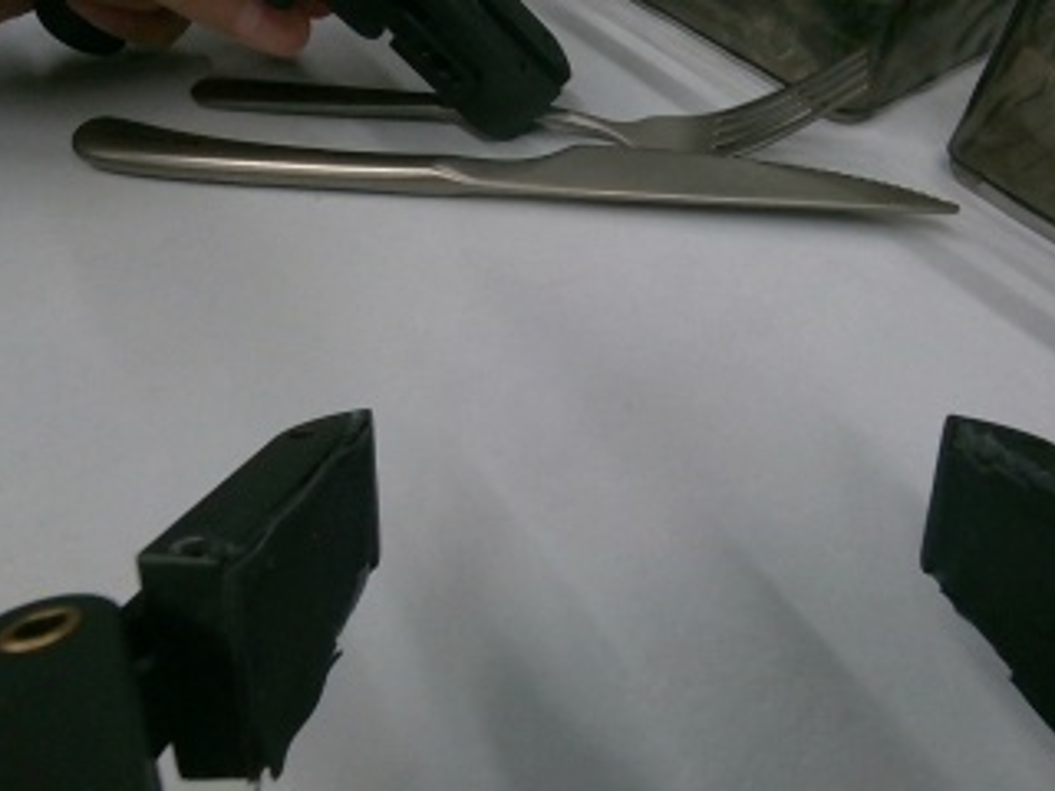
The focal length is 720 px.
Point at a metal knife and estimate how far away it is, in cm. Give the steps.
Pixel: (601, 173)
Opposite edges: (73, 146), (919, 192)
Apparent size = √((919 - 73)² + (192 - 146)²) = 847 px
Physical size ≈ 22.3 cm
Distance from the camera = focal length · physical size / apparent size = 720 · 22.3 / 847 = 19.0 cm
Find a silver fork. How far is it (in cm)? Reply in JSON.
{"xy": [736, 130], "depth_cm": 19.5}
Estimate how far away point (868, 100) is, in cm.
19.9
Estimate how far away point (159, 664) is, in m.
0.06
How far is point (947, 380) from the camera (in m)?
0.15
